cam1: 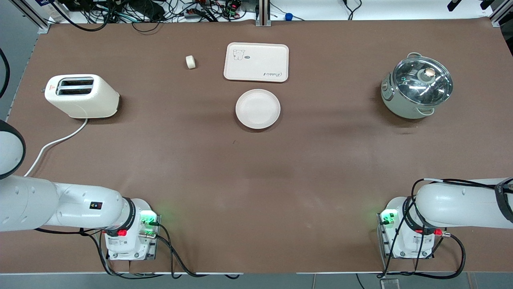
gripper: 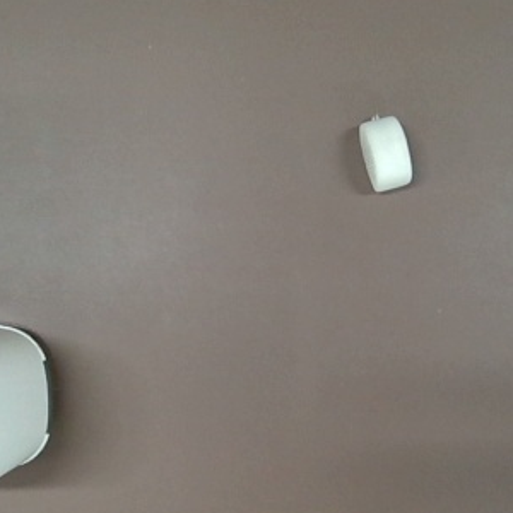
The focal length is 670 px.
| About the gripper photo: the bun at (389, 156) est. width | 0.041 meters. |
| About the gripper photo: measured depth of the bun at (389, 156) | 0.570 meters. |
